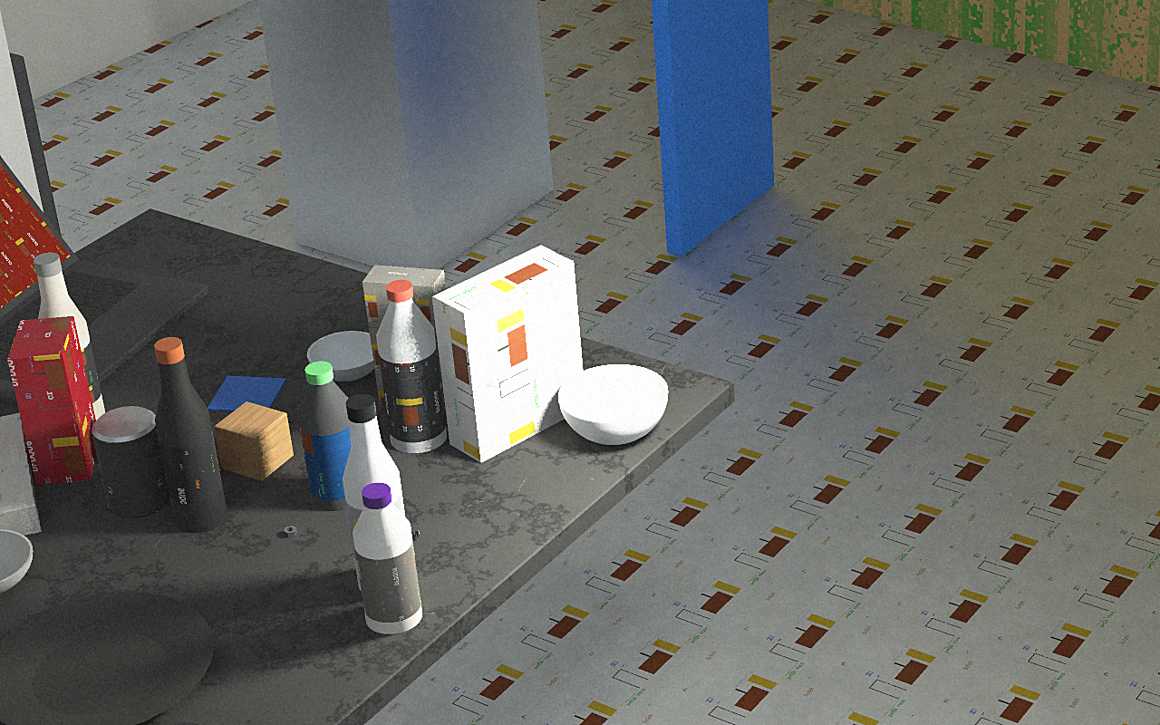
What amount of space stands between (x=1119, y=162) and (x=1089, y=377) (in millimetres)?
839

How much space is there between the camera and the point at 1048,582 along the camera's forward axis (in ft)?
11.803

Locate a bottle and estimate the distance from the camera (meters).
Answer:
(386, 564), 2.427 meters

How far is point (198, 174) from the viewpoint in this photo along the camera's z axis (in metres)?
5.049

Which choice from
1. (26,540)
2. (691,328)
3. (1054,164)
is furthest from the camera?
(1054,164)

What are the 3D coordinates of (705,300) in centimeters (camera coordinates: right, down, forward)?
(23.6, -11.7, 442.0)

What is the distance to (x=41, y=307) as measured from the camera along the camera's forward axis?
2787 millimetres

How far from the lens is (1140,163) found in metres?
4.767

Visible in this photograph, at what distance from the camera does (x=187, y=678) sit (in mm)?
2412

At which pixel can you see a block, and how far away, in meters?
[254,440], 2.713 meters

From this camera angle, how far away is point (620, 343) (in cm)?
430.6

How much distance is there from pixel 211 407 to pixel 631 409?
1.706 ft

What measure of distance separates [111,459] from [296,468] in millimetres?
224

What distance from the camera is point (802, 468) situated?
391.2 centimetres

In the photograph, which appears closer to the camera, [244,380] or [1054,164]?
[244,380]

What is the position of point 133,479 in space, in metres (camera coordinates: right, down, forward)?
(-0.505, 0.133, 2.665)

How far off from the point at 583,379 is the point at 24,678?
747mm

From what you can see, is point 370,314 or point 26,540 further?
point 370,314

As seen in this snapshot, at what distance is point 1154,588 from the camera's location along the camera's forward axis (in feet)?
11.696
